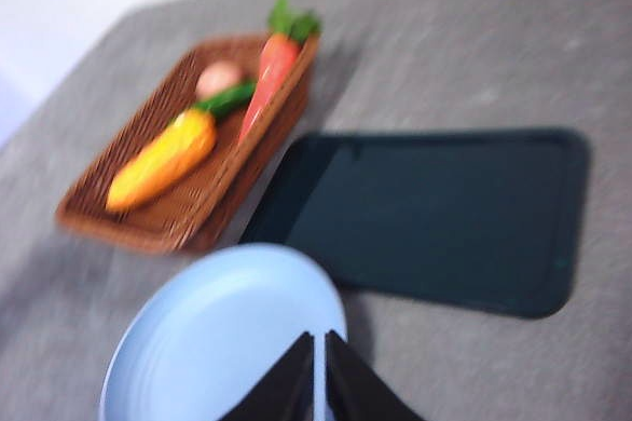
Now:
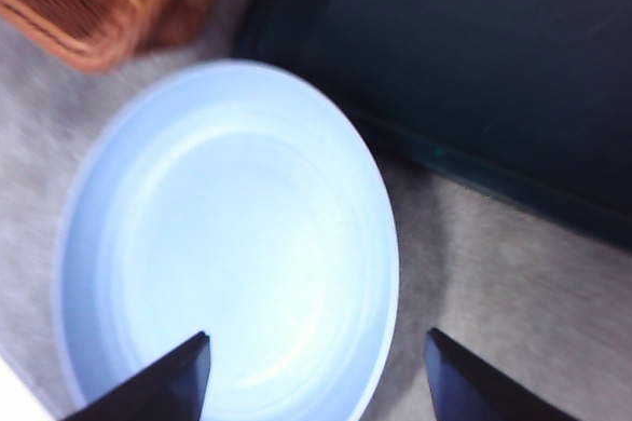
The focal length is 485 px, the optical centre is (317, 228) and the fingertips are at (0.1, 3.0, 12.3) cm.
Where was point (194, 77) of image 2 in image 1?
[219, 254]
